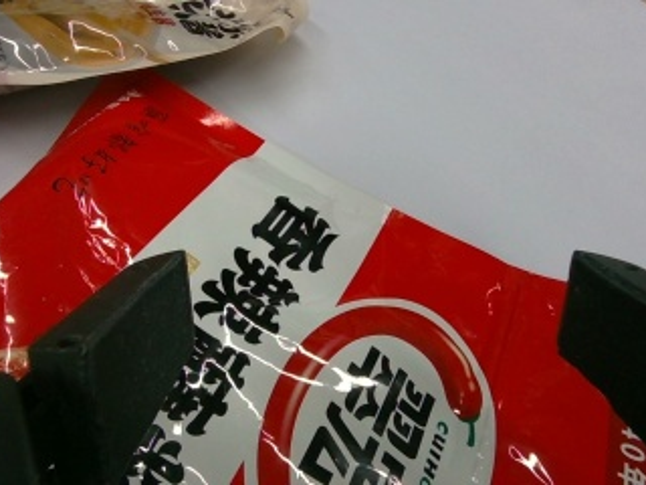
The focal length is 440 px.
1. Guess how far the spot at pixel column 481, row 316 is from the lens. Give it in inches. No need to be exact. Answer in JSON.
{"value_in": 6}
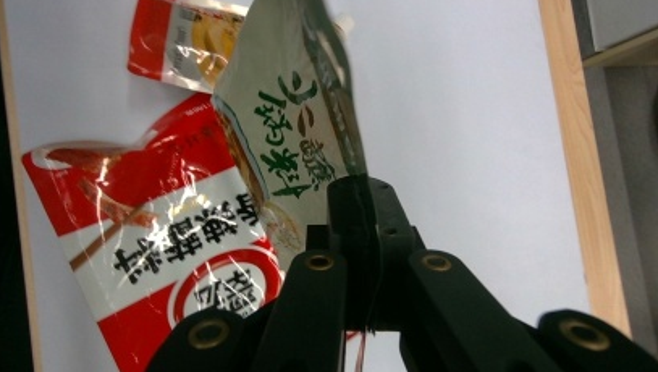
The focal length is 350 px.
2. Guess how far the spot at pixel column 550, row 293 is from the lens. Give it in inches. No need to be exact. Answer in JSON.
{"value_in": 15}
